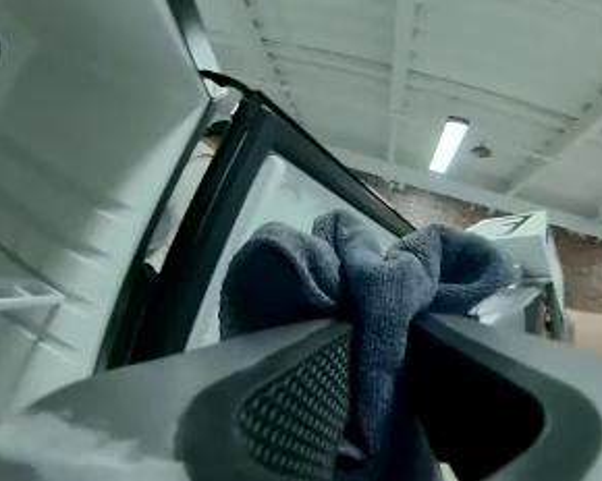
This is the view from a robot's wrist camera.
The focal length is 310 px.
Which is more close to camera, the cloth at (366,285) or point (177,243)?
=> That would be the cloth at (366,285).
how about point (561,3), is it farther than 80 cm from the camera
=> Yes
